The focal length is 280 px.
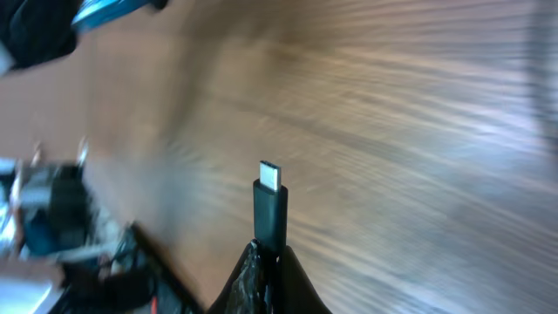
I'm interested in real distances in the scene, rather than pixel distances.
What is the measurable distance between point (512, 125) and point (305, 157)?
0.16 meters

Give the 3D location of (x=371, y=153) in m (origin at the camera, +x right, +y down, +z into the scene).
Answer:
(0.080, -0.002, 0.237)

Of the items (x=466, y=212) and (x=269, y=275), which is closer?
(x=269, y=275)

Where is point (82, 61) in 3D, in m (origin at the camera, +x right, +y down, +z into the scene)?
(-0.544, -0.263, 0.785)

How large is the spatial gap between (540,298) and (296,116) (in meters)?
0.22

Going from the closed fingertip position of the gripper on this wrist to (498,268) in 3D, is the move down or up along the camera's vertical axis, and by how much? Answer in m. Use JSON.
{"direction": "down", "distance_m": 0.037}

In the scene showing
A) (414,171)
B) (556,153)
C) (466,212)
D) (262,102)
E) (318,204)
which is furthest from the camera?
(262,102)

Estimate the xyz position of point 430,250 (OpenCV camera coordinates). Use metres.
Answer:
(0.113, 0.070, 0.207)

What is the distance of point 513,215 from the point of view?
0.17m

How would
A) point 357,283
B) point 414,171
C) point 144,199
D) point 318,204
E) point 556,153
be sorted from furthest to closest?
point 144,199, point 318,204, point 357,283, point 414,171, point 556,153

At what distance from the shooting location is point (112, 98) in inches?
26.38

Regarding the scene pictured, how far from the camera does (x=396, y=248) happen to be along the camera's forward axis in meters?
0.22

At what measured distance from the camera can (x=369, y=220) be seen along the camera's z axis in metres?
0.24

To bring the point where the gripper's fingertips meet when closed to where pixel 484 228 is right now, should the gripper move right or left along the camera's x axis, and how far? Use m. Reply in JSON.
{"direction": "right", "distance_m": 0.137}

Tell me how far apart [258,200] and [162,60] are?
0.48 metres

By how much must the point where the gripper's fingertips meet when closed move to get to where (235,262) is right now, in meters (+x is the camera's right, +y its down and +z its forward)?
(-0.051, 0.100, 0.263)

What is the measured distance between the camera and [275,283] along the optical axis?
0.08m

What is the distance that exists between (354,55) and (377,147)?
84 mm

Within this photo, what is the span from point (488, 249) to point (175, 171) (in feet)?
1.36

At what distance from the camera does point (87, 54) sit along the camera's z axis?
2.612 feet

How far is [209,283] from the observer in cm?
39.7

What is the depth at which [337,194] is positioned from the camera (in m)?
0.26

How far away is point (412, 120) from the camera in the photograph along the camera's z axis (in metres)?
0.21

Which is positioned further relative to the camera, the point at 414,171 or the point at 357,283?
the point at 357,283

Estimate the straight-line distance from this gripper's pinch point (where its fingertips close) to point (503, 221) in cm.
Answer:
16.6

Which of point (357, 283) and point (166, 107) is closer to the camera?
point (357, 283)

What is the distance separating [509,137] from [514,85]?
0.03m
